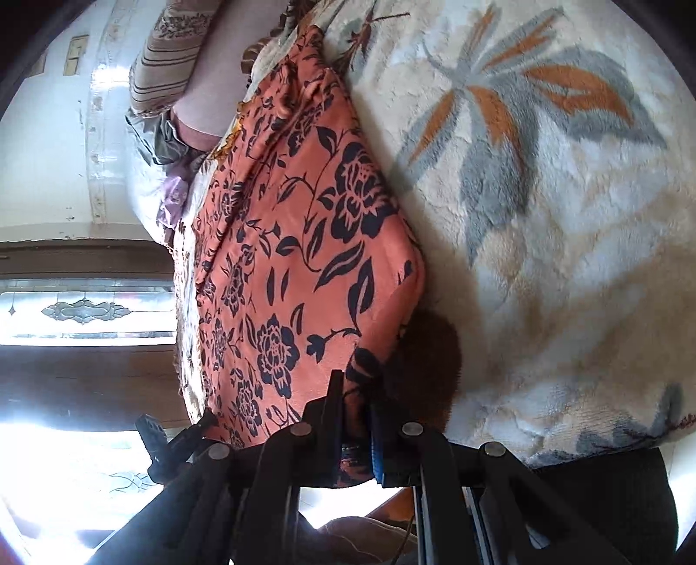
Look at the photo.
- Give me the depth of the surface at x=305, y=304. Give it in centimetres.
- 18.3 centimetres.
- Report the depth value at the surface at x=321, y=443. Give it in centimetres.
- 7.5 centimetres.
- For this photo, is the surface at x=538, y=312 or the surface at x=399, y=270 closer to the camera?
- The surface at x=538, y=312.
